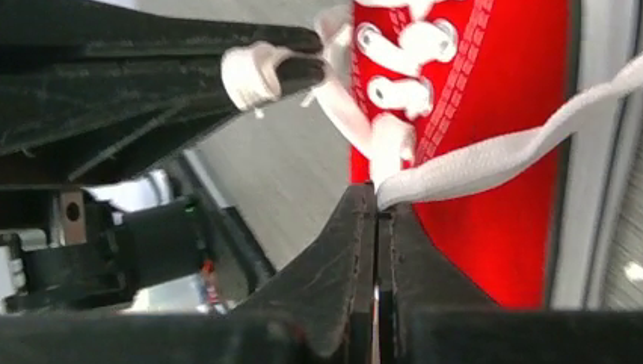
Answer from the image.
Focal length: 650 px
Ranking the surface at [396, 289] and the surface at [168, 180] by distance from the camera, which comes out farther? the surface at [168, 180]
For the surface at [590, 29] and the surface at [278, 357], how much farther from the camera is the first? 4 in
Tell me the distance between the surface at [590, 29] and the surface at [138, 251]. 17 in
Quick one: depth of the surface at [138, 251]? 20 in
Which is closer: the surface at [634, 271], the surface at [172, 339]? the surface at [172, 339]
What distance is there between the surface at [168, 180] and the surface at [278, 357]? 23 in
